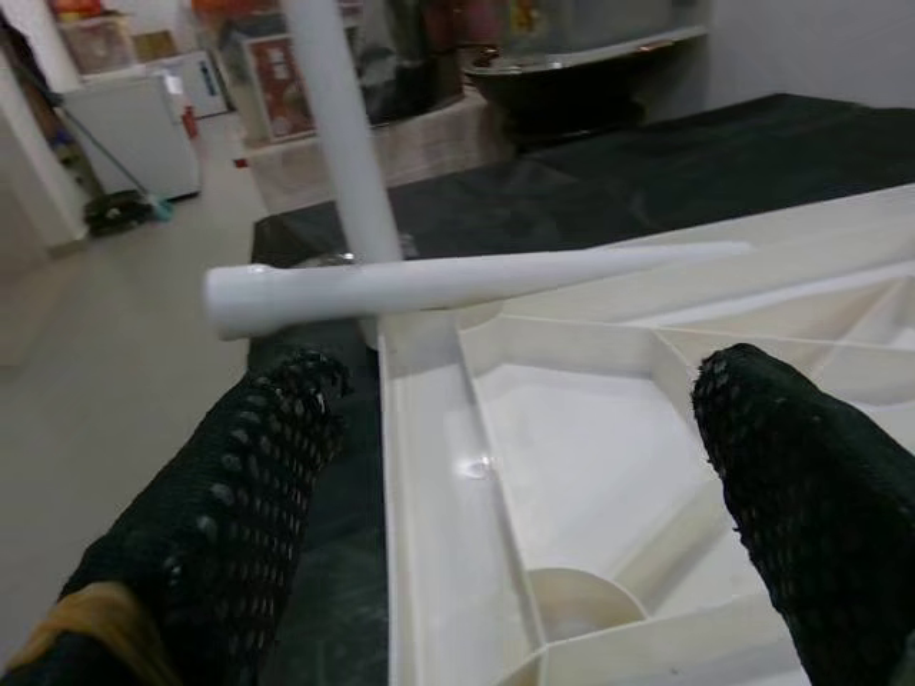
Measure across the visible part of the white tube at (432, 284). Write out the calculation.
Real size: about 30.8 cm
Edges: (208, 305), (681, 262)
Size in the image = sqrt((681 - 208)^2 + (305 - 262)^2) = 475 px
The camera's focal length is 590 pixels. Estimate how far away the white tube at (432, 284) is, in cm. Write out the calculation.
Depth = focal length * real size / size in the image = 590 * 30.8 / 475 = 38.3 cm
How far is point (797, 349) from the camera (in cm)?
29.6
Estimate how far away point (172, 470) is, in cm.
6.8
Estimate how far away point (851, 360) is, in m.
0.29
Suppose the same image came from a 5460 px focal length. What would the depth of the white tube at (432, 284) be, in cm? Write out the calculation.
Depth = focal length * real size / size in the image = 5460 * 30.8 / 475 = 354.0 cm
